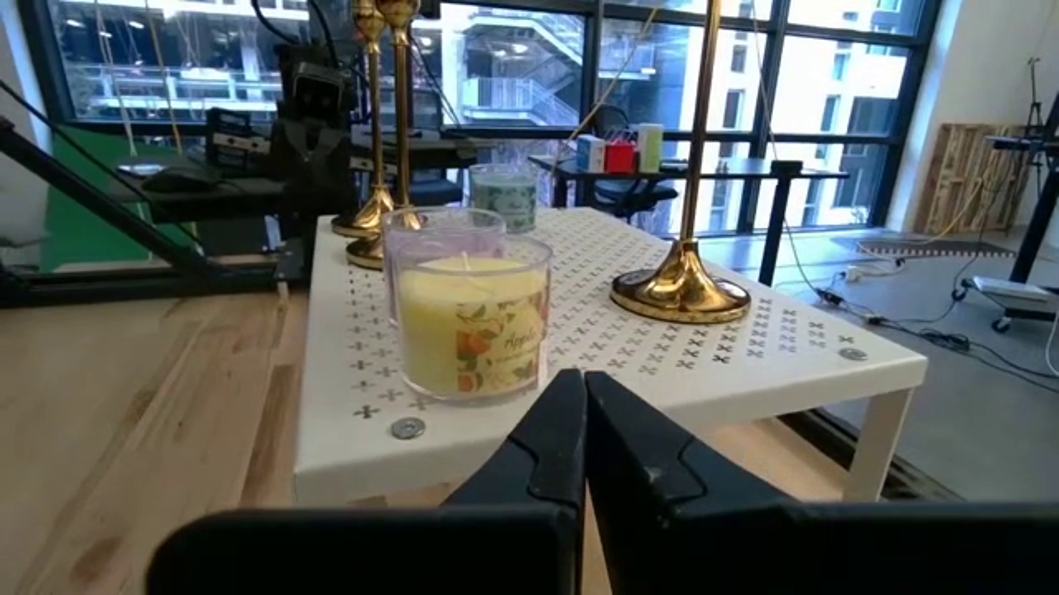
### Tell me the width of the yellow candle located at (472,314) in the real world. Give it in centimeters. A rough figure will do.
Looks like 4 cm.

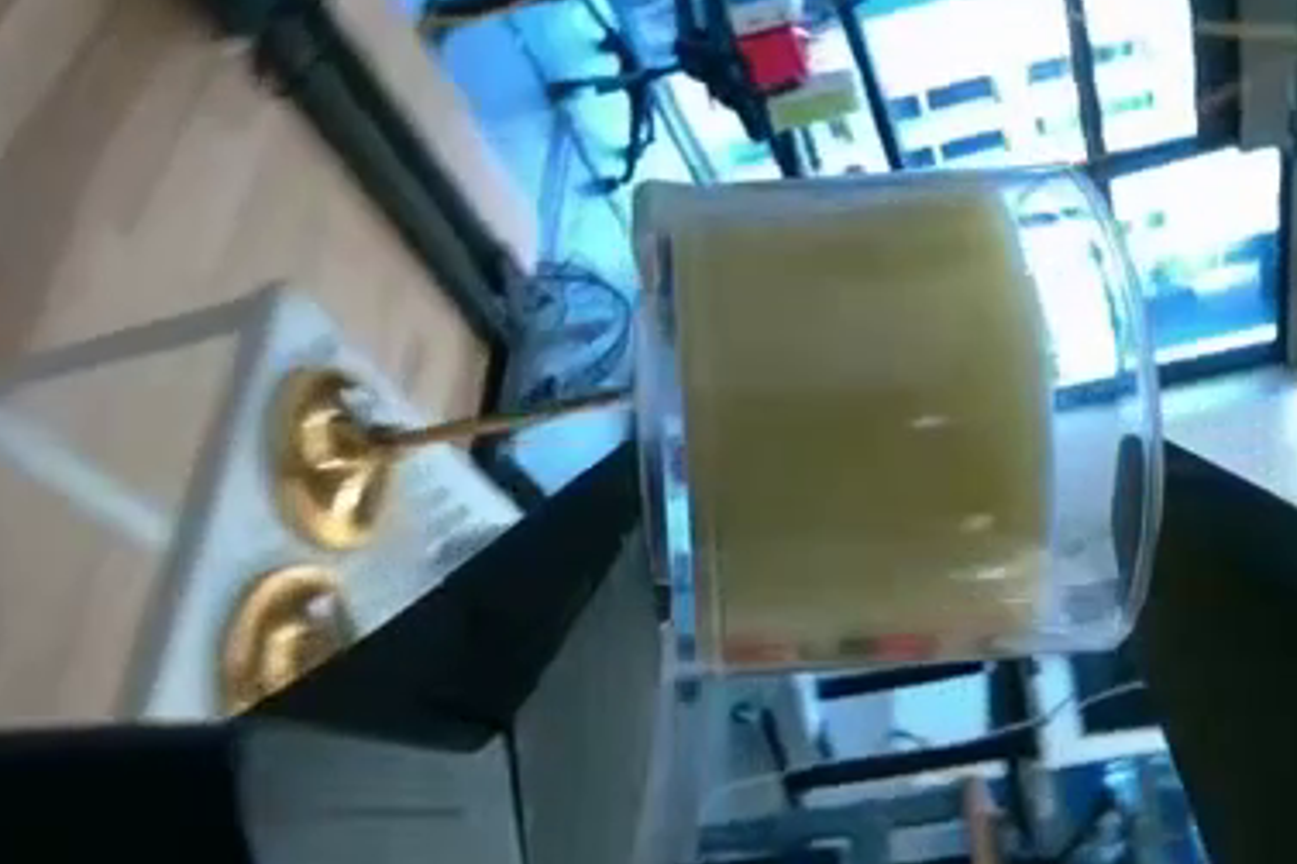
### Tell me the width of the yellow candle jar located at (896,490) in the real world. Give it in centimeters. A rough figure will do.
Looks like 5 cm.

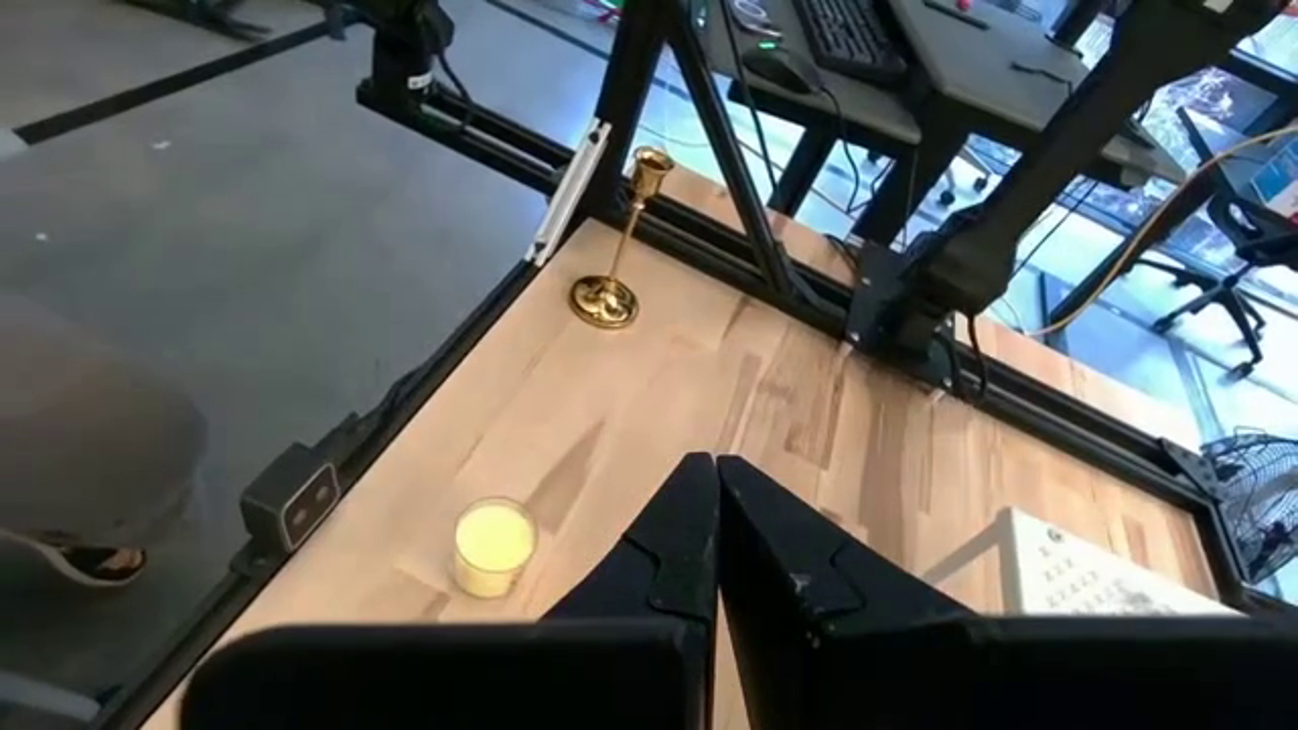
### Tell me the width of the jarred candle located at (493,526) in the real world. Give it in centimeters. A rough figure will do.
Looks like 5 cm.

